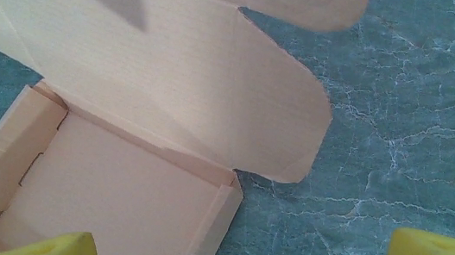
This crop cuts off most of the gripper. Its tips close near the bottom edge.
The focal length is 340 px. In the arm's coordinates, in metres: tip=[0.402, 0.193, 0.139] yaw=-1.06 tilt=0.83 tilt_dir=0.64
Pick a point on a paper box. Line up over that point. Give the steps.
Paper box: at (86, 171)
Going straight down, the gripper lands at: (268, 246)
Gap right in the picture ≈ -0.124 m
Gap up in the picture ≈ 0.050 m
Picture right, in the arm's axes = (cos(yaw), sin(yaw)) = (cos(-1.06), sin(-1.06)) = (0.489, -0.872)
Picture up, in the arm's axes = (-sin(yaw), cos(yaw)) = (0.872, 0.489)
Move = gap right · picture right + gap up · picture up = -0.124 · (0.489, -0.872) + 0.050 · (0.872, 0.489) = (-0.017, 0.133) m
Goal = tip + move = (0.402, 0.193) + (-0.017, 0.133) = (0.385, 0.326) m
Distance to move = √((-0.017)² + 0.133²) = 0.134 m
Lined up before the move (within 0.02 m)? 0.134 ≥ 0.02, so no
